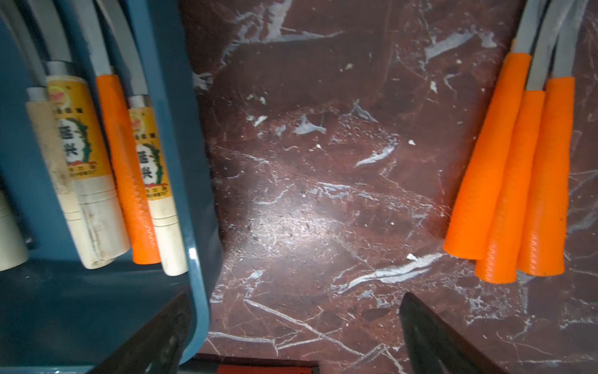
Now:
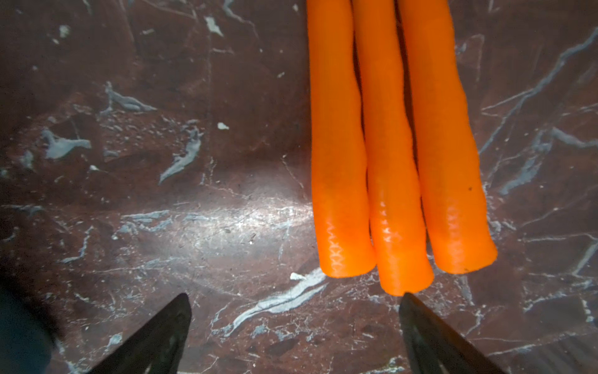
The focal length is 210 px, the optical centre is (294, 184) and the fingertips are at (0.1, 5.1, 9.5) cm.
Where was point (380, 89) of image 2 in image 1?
[524, 147]
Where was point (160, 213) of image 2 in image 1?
[343, 186]
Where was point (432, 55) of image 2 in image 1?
[558, 136]
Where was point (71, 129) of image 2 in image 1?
[319, 119]
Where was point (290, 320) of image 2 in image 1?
[392, 292]
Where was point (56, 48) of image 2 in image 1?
[339, 73]
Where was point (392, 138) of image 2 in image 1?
[521, 176]
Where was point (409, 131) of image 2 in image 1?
[530, 175]
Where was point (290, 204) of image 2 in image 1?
[430, 203]
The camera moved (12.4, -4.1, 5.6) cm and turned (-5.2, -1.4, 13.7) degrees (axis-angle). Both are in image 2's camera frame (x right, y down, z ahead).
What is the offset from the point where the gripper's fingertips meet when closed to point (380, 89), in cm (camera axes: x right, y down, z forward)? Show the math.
In image 1: (524, 147)
Lens distortion: small
Corrected for the turn = (524, 147) rotated by (5.2, 1.4, -13.7) degrees = (525, 68)
Parallax in x = 525 − 380 = 145 px
Pixels from centre = 525 − 294 = 231 px
Depth = (focal length × move right − pixels from centre × move ahead) ÷ parallax = (210 × 12.4 − 231 × 5.6) ÷ 145 = (2604 − 1293.6) ÷ 145 = 1310.4 ÷ 145 = 9.0 cm
Right of the camera ≈ 3.7 cm
Down from the camera ≈ -3.8 cm
From the fingertips = (right, down, depth) − fingertips = (3.7, -3.8, 9.0) − (0.1, 5.1, 9.5) = (3.6, -8.9, -0.5) cm
Between the fingers? no
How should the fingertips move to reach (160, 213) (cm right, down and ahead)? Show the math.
In image 1: (343, 186)
Lens distortion: small
Corrected for the turn = (343, 186) rotated by (5.2, 1.4, -13.7) degrees = (345, 155)
Parallax in x = 345 − 160 = 185 px
Pixels from centre = 345 − 294 = 51 px
Depth = (focal length × move right − pixels from centre × move ahead) ÷ parallax = (210 × 12.4 − 51 × 5.6) ÷ 185 = (2604 − 285.6) ÷ 185 = 2318.4 ÷ 185 = 12.5 cm
Right of the camera = (x − centre x) × depth ÷ focal length = (160 − 294) × 12.5 ÷ 210 = -8.0 cm
Down from the camera = (y − centre y) × depth ÷ focal length = (213 − 184) × 12.5 ÷ 210 = 1.7 cm
From the fingertips = (right, down, depth) − fingertips = (-8.0, 1.7, 12.5) − (0.1, 5.1, 9.5) = (-8.1, -3.4, 3.0) cm
Between the fingers? no
